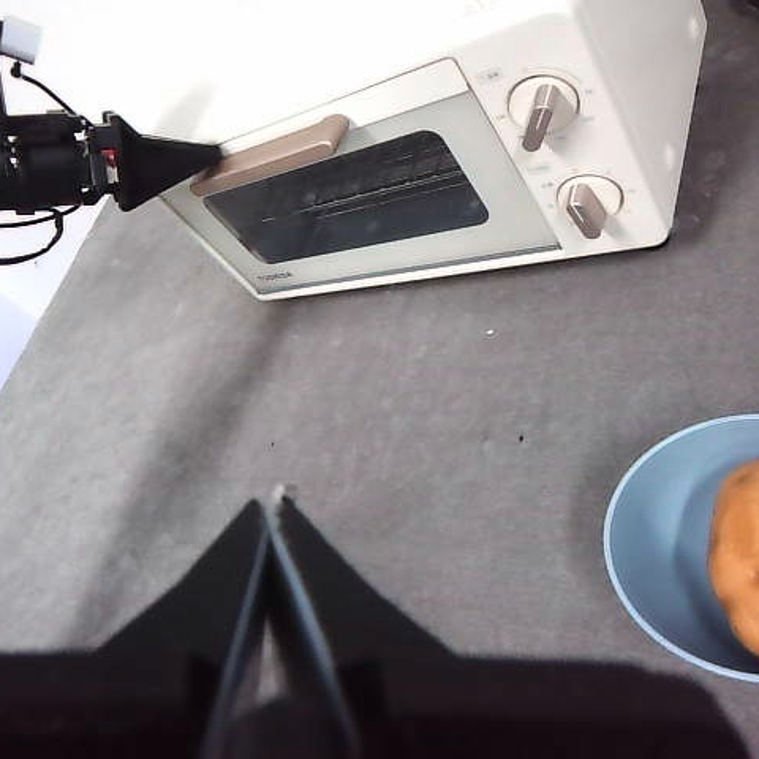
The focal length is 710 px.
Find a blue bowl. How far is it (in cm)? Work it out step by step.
Location: (658, 522)
Edges: (686, 429), (686, 660)
Span in the image = 660 - 429 = 231 px
True span: about 10.8 cm
Depth = focal length * true span / span in the image = 710 * 10.8 / 231 = 33.2 cm
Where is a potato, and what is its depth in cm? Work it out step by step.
Location: (739, 541)
Edges: (738, 468), (738, 638)
Span in the image = 638 - 468 = 170 px
True span: about 7.7 cm
Depth = focal length * true span / span in the image = 710 * 7.7 / 170 = 32.2 cm
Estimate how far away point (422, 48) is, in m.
0.385
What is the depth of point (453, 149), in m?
0.432
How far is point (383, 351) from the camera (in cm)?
57.8
